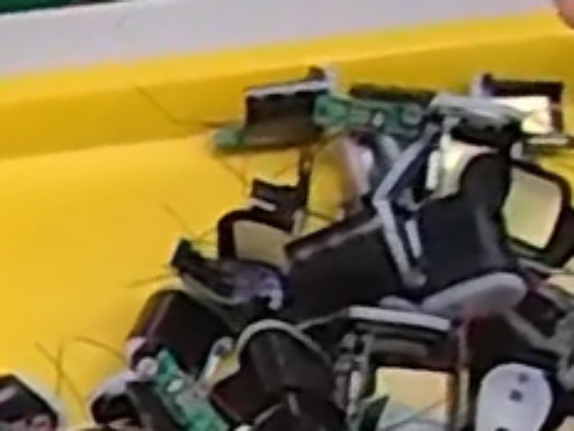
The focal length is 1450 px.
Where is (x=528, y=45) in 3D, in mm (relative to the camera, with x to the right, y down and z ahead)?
(101, -72, 633)

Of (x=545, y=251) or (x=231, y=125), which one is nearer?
(x=545, y=251)

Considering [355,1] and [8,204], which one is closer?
[8,204]

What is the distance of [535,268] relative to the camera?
532 millimetres

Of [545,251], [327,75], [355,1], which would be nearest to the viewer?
[545,251]

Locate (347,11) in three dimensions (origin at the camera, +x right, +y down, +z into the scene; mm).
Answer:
(29, -98, 707)

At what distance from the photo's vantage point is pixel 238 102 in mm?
621

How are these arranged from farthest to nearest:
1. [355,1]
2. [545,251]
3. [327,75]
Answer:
[355,1]
[327,75]
[545,251]

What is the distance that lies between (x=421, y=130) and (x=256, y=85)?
0.090 meters

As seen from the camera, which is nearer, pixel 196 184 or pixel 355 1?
pixel 196 184

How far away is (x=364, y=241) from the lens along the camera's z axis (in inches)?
21.63

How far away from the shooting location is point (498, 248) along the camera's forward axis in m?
0.534

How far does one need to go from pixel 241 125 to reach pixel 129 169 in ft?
0.172

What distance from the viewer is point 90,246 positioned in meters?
0.636

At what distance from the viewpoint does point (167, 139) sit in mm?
629

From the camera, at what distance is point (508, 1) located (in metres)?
0.702

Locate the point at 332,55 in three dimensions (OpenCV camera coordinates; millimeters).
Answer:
(20, -69, 635)

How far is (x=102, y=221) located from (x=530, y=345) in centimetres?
19.3

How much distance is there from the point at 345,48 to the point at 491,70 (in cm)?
6.2

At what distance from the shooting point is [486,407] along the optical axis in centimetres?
50.0

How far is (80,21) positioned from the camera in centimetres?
68.3

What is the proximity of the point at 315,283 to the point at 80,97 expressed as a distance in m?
0.140

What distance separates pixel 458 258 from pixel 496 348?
5.0 centimetres
